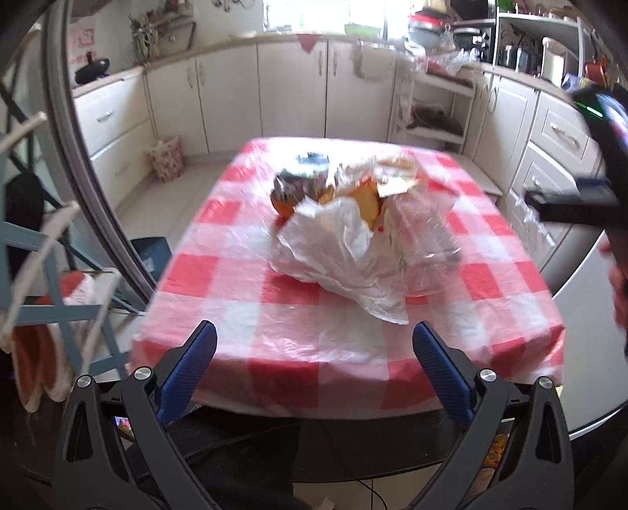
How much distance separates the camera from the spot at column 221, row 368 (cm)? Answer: It's about 17.0 cm away.
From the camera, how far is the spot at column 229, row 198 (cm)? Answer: It's about 34.0 cm away.
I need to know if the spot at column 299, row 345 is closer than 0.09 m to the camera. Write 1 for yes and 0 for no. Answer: 0
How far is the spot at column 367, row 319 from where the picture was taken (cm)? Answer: The camera is 20.6 cm from the spot at column 367, row 319.
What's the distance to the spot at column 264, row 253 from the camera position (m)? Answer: Around 0.263 m.
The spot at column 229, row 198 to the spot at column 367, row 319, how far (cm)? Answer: Best guess: 26.1 cm.
